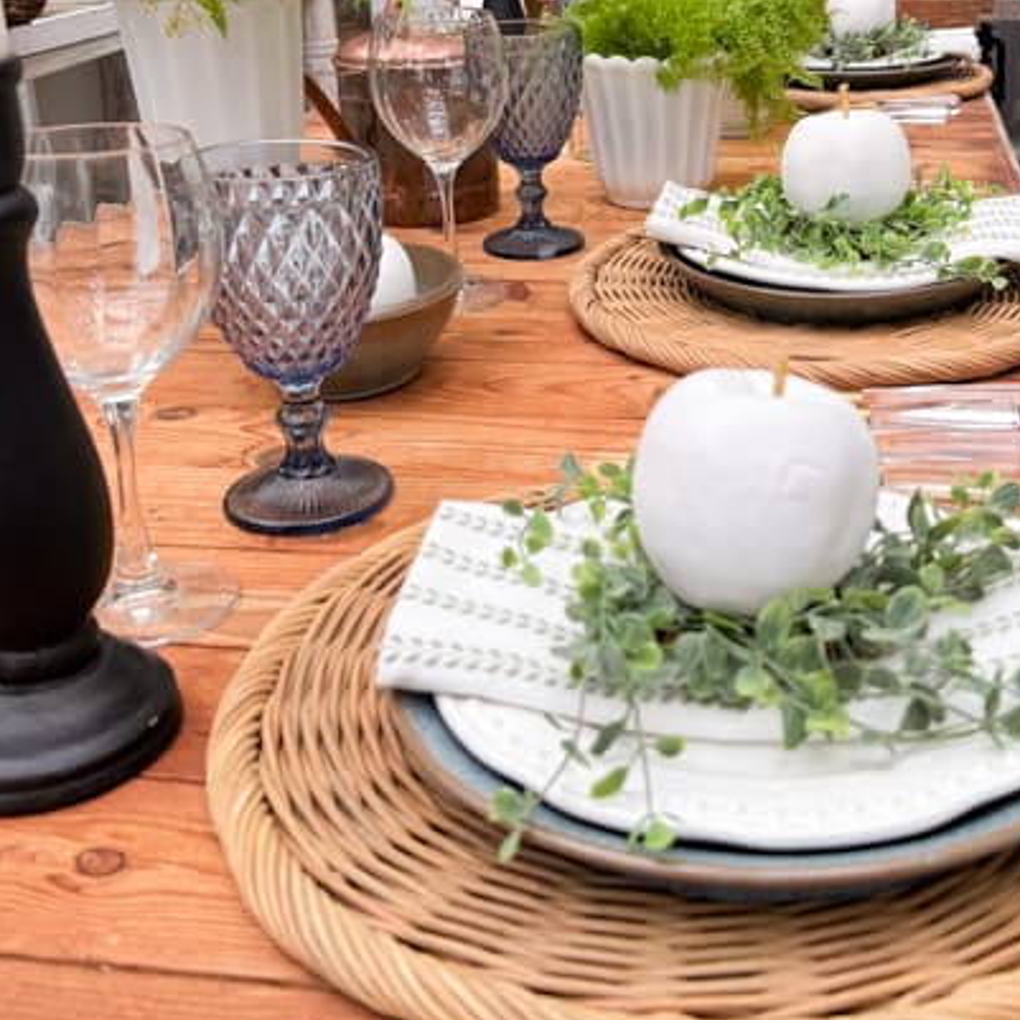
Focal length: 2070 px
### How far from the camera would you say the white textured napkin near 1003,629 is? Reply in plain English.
Close to 71.9cm.

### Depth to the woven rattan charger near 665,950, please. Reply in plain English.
The depth is 62.8cm.

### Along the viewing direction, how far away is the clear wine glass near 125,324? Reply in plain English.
The clear wine glass near 125,324 sits about 81.0cm away.

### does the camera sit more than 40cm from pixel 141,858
yes

